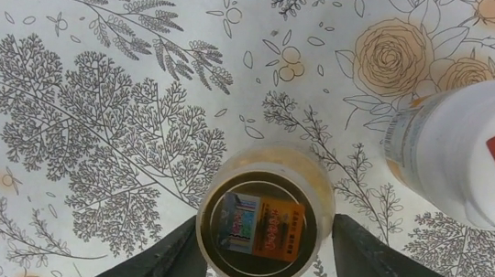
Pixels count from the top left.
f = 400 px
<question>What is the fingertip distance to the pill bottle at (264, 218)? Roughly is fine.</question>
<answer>Approx. 3 centimetres.</answer>
